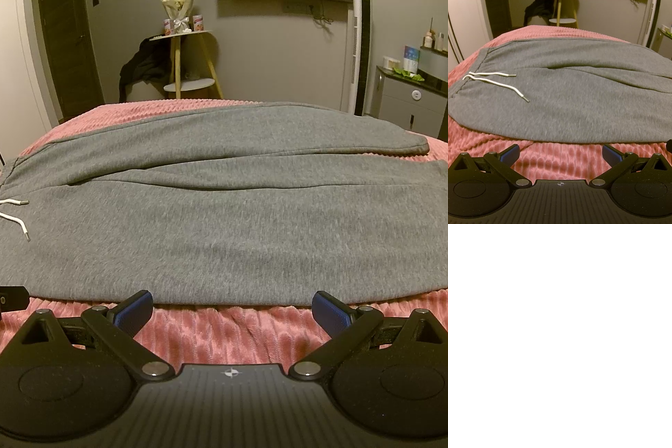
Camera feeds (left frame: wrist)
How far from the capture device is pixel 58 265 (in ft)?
0.964

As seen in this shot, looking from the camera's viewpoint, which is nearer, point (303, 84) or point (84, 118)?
point (84, 118)

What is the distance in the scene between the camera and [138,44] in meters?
1.788

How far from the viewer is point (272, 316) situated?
23.9 cm

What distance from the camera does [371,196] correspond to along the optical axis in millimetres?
328

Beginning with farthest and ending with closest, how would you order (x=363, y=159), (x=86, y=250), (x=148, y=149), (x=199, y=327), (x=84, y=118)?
(x=84, y=118) > (x=148, y=149) > (x=363, y=159) > (x=86, y=250) > (x=199, y=327)

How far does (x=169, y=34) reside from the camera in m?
1.353

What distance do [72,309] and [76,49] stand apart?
291.8cm

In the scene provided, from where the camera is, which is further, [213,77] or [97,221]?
[213,77]

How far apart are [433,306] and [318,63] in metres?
1.819

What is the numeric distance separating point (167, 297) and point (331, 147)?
1.241 ft

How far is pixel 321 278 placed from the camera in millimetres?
257

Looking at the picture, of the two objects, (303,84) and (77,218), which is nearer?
(77,218)

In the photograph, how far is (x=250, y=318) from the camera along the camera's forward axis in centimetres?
23.8

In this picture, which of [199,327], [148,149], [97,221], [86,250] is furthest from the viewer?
[148,149]

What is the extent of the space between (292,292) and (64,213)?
37.7cm

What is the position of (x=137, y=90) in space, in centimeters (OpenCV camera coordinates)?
(-68.0, -104.7, 172.4)

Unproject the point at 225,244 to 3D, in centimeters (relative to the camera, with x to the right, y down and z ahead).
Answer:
(0.1, 2.4, 29.9)

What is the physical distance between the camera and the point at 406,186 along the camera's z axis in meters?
0.330

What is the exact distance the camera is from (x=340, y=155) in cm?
41.2

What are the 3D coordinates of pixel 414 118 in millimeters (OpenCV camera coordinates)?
(1043, -598, 1035)

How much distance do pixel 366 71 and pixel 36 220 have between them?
5.482ft

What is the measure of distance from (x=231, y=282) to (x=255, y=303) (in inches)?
1.32
